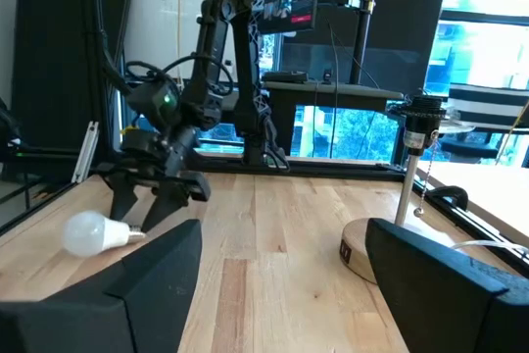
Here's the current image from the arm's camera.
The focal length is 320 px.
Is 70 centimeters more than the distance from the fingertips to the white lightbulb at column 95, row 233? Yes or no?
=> Yes.
